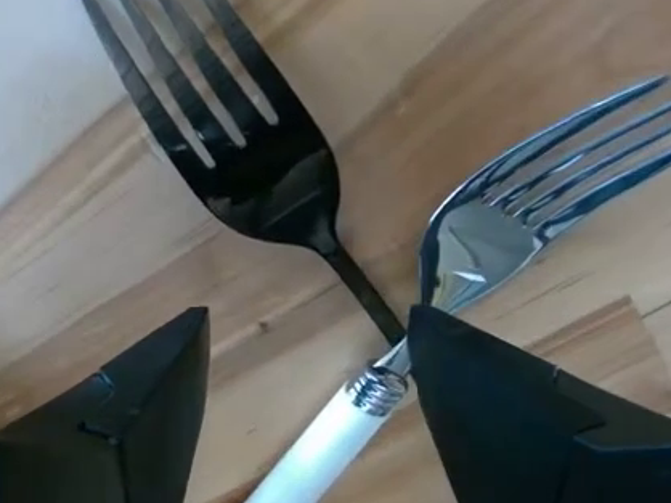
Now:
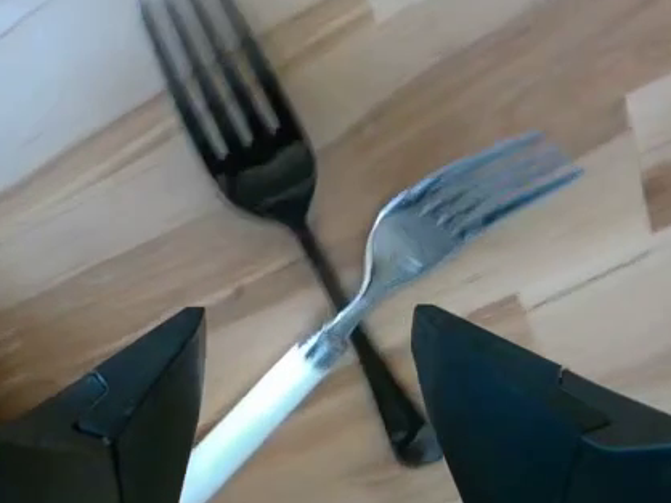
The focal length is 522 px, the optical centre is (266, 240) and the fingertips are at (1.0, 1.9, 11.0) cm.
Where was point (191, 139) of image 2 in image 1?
[165, 153]
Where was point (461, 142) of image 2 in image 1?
[537, 106]
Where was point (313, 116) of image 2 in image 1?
[322, 99]
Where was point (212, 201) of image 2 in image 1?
[212, 223]
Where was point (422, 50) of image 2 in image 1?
out of view
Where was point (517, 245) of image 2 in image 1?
[627, 232]
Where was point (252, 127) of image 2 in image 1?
[241, 126]
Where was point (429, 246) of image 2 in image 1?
[503, 248]
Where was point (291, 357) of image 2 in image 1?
[339, 400]
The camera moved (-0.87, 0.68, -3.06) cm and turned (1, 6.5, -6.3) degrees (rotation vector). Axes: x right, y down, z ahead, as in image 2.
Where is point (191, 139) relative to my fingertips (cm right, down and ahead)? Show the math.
Match in image 1: (165, 153)
Lens distortion: small
Corrected for the turn = (165, 153) rotated by (-1, -6.5, 6.3) degrees = (112, 146)
Parallax in x = 112 − 191 = -79 px
Pixels from centre = 112 − 266 = -154 px
Depth = (focal length × move right − pixels from centre × move ahead) / parallax = (522 × (-0.87) − (-154) × (-3.06)) / (-79) = (-454.14 − 471.24) / (-79) = -925.38 / (-79) = 11.7 cm
Right of the camera = (x − centre x) × depth / focal length = (191 − 266) × 11.7 / 522 = -1.7 cm
Down from the camera = (y − centre y) × depth / focal length = (139 − 240) × 11.7 / 522 = -2.3 cm
Offset = (right, down, depth) − fingertips = (-1.7, -2.3, 11.7) − (1.0, 1.9, 11.0) = (-2.7, -4.2, 0.7) cm
Between the fingers? no
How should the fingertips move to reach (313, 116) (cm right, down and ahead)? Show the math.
Match in image 1: (322, 99)
Lens distortion: small
Corrected for the turn = (322, 99) rotated by (-1, -6.5, 6.3) degrees = (277, 113)
Parallax in x = 277 − 313 = -36 px
Pixels from centre = 277 − 266 = 11 px
Depth = (focal length × move right − pixels from centre × move ahead) / parallax = (522 × (-0.87) − 11 × (-3.06)) / (-36) = (-454.14 − (-33.66)) / (-36) = -420.48 / (-36) = 11.7 cm
Right of the camera = (x − centre x) × depth / focal length = (313 − 266) × 11.7 / 522 = 1.1 cm
Down from the camera = (y − centre y) × depth / focal length = (116 − 240) × 11.7 / 522 = -2.8 cm
Offset = (right, down, depth) − fingertips = (1.1, -2.8, 11.7) − (1.0, 1.9, 11.0) = (0.1, -4.7, 0.7) cm
Between the fingers? no
